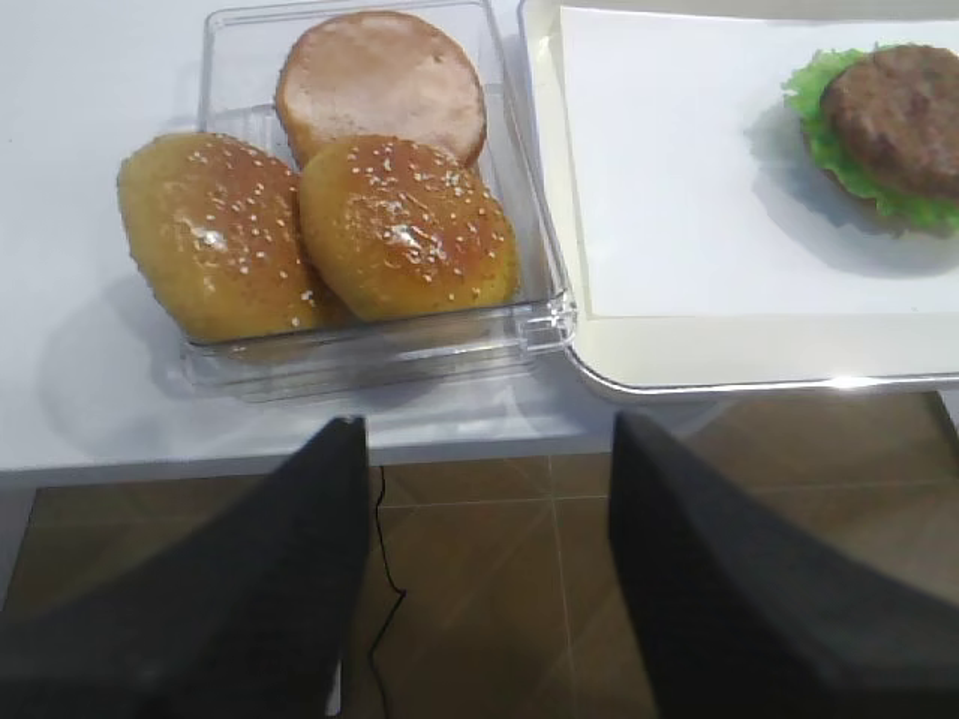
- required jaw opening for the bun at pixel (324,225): 7.2 cm
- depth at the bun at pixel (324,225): 25.2 cm
